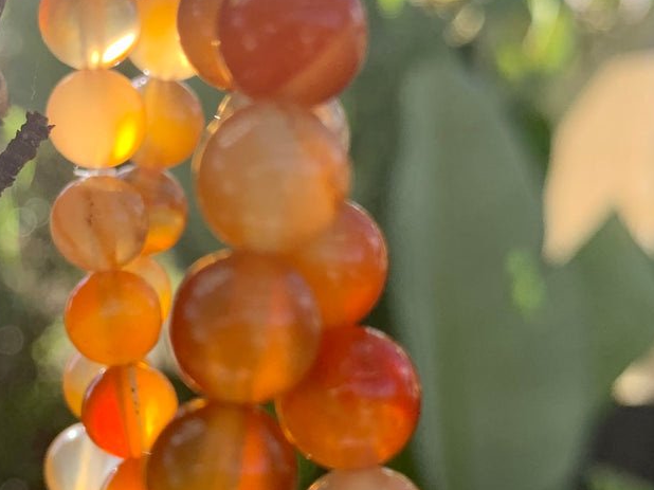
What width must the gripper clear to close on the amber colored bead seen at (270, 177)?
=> approx. 0.4 inches
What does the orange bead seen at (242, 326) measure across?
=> approx. 0.4 inches
